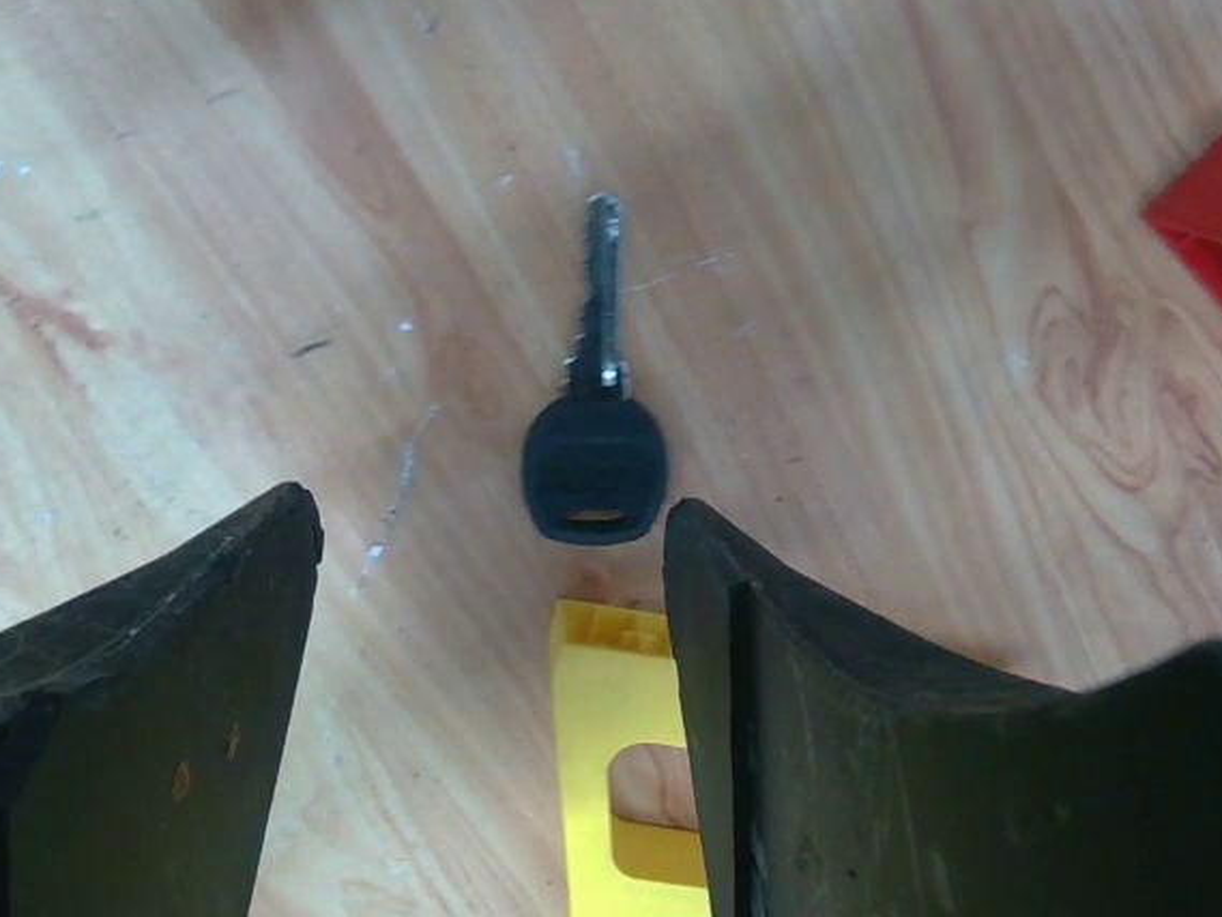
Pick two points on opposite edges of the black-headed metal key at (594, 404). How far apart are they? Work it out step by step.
True size ≈ 6.2 cm
Edges: (594, 198), (594, 544)
Size in the image = 544 − 198 = 346 px
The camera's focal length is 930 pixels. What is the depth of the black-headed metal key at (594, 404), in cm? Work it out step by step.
Depth = focal length × true size / size in the image = 930 × 6.2 / 346 = 16.7 cm
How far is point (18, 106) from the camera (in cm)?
15.0
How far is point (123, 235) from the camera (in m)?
0.157
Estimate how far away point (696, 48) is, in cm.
14.7
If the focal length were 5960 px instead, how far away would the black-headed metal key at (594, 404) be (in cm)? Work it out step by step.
Depth = focal length × true size / size in the image = 5960 × 6.2 / 346 = 106.8 cm
